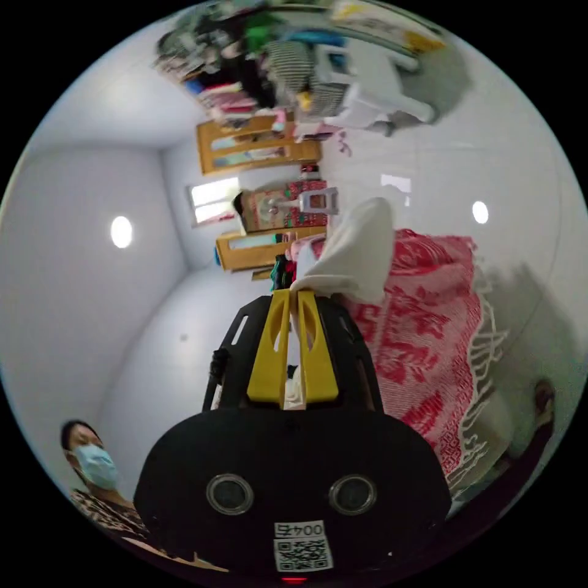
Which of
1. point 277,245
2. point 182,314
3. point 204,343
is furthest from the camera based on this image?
point 277,245

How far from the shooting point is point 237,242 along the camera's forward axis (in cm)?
247.7

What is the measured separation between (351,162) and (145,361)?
3038mm

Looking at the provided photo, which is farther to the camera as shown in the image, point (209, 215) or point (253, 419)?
point (209, 215)

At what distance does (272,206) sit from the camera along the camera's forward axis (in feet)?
6.855

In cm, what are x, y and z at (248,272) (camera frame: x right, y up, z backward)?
(-76.1, 46.7, -275.6)

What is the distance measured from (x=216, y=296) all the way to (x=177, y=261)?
1409 millimetres

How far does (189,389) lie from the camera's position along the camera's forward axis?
1269mm

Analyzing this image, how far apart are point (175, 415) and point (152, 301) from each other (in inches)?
77.66

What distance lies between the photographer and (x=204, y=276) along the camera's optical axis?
2839 millimetres

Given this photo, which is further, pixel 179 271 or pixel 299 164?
pixel 179 271

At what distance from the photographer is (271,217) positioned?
2.185 meters

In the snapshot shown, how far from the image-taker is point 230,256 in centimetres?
255.6

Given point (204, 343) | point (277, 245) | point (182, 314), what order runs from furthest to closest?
1. point (277, 245)
2. point (182, 314)
3. point (204, 343)

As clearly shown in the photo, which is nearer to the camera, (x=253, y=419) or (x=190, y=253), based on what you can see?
(x=253, y=419)

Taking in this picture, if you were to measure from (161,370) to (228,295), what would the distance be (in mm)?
1324

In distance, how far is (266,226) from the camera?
7.595ft

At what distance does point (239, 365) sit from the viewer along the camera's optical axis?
0.070 m

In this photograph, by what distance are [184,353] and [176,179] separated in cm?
291.3

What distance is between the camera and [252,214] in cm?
218.3

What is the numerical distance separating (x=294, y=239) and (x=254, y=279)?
86.1 centimetres

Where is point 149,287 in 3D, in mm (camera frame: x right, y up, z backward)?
(-2307, 203, -2148)

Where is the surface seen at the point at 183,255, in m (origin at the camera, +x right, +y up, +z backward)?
(-2.234, 0.910, -2.959)
